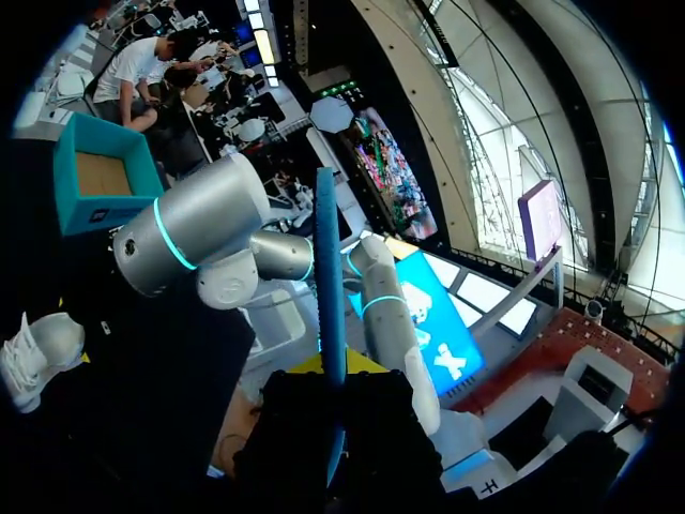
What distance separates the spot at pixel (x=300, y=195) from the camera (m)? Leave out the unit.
3.039
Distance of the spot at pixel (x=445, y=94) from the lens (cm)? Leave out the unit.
405.4
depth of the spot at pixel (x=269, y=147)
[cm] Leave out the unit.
555.5
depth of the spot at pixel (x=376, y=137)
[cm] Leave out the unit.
565.6
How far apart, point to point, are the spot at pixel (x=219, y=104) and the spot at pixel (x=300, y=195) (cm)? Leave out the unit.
168.9
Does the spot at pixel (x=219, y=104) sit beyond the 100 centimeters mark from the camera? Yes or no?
yes
